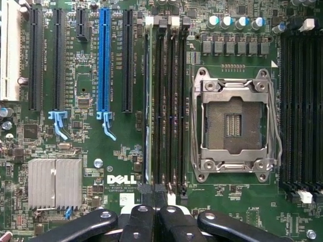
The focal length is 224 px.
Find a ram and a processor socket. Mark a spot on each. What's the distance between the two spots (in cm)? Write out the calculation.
Ram: pixel (148, 100), depth ≈ 19.3 cm
Processor socket: pixel (237, 119), depth ≈ 20.2 cm
Offset in the image plane ≈ 8.2 cm
Depth offset = 20.2 - 19.3 = 0.9 cm
Total distance = √(offset in the image plane² + depth offset²) = √(8.2² + 0.9²) = 8.2 cm
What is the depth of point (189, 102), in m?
0.202
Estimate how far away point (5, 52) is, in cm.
18.8
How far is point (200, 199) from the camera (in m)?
0.203
